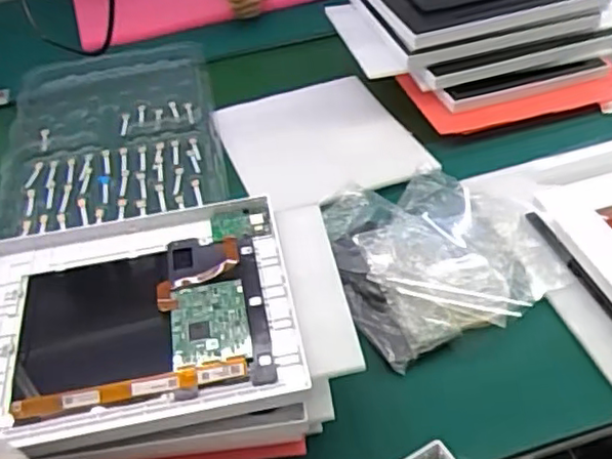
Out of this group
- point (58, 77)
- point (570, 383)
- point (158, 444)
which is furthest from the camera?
point (58, 77)

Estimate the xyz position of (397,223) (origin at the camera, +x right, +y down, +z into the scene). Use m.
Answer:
(0.110, -0.007, 0.805)

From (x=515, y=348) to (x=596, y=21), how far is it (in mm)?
604

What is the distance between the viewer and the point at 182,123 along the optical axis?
3.644ft

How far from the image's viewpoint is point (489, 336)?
0.706 metres

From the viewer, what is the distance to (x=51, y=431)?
0.574 m

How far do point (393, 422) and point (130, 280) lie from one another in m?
0.949

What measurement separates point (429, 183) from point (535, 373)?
29.0 centimetres

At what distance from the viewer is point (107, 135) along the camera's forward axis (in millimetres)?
1133

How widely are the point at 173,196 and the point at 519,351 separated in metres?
0.521

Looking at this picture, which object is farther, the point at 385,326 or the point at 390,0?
the point at 390,0

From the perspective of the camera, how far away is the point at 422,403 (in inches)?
26.12

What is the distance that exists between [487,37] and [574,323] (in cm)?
48.0

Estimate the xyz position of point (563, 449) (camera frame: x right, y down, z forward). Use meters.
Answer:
(0.239, 0.204, 0.619)

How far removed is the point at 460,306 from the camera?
29.02 inches

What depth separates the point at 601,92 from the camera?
1024 millimetres

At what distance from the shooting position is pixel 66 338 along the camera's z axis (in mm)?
1395

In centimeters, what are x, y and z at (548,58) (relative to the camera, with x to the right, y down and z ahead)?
(37.6, -26.4, 103.0)

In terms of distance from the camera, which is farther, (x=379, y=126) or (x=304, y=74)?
(x=304, y=74)

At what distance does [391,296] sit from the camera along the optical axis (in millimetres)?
729

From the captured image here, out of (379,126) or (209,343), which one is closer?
(209,343)

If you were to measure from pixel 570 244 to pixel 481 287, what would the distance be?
0.115m

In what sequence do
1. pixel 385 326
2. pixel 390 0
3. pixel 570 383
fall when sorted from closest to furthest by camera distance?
pixel 570 383, pixel 385 326, pixel 390 0
